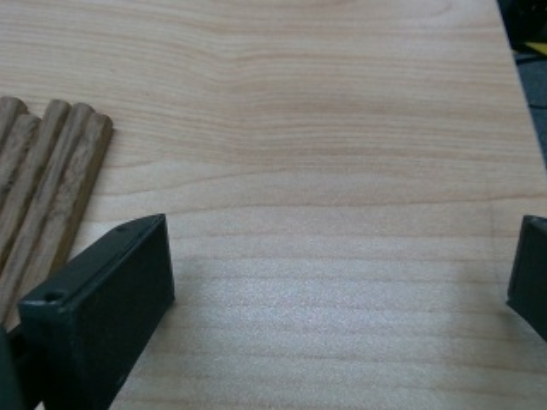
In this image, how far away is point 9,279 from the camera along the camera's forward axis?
10.1 cm

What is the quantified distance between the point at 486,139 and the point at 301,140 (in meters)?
0.07

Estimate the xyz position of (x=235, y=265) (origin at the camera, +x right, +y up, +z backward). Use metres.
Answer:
(-0.011, -0.017, -0.106)

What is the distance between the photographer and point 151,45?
0.15 metres

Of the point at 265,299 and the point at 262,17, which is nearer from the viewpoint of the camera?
the point at 265,299

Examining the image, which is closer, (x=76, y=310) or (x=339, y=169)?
(x=76, y=310)

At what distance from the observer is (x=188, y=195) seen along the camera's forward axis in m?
0.12

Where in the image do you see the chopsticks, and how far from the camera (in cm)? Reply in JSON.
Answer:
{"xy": [21, 190], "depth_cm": 11.3}

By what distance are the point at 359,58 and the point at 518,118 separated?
63mm

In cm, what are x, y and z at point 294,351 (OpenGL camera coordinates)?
(0.6, -3.8, -9.5)

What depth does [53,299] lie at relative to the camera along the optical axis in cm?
5.9

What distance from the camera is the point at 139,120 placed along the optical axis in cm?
13.1

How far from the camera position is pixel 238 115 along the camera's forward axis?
0.430ft

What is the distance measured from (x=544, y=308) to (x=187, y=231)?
0.301 ft

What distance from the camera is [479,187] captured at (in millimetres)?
115

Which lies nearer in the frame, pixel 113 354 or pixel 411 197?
pixel 113 354

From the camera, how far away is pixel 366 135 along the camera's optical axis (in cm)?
12.5
